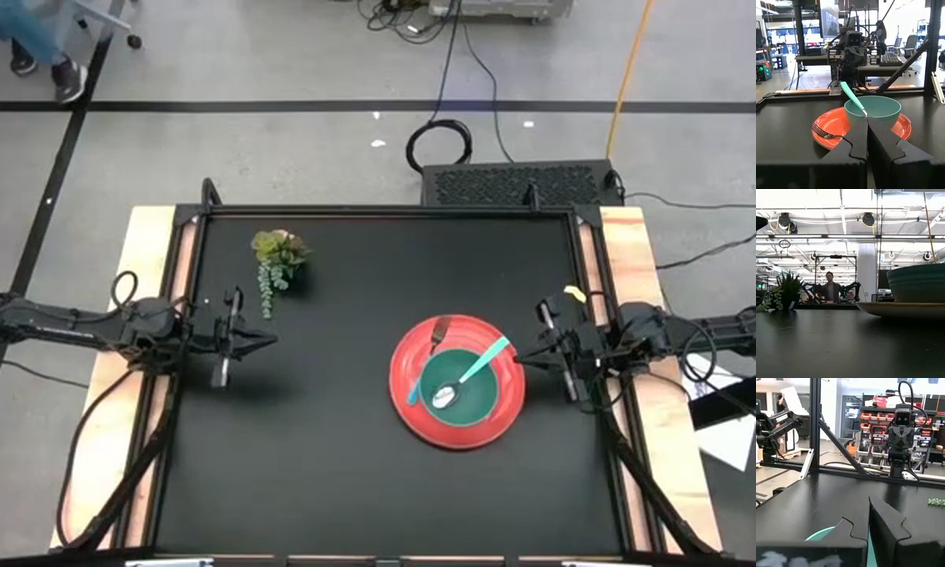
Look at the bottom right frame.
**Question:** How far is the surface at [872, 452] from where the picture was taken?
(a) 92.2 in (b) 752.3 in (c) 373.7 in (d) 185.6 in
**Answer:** a

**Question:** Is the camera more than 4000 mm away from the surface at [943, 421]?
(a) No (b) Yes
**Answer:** a

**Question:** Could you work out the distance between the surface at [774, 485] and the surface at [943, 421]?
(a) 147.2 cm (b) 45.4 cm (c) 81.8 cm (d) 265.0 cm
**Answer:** d

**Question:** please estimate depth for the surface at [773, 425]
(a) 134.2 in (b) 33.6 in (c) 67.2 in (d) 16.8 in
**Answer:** b

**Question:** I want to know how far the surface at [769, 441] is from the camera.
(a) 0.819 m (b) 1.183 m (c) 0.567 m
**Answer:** a

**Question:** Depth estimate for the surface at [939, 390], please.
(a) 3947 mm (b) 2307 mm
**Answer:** a

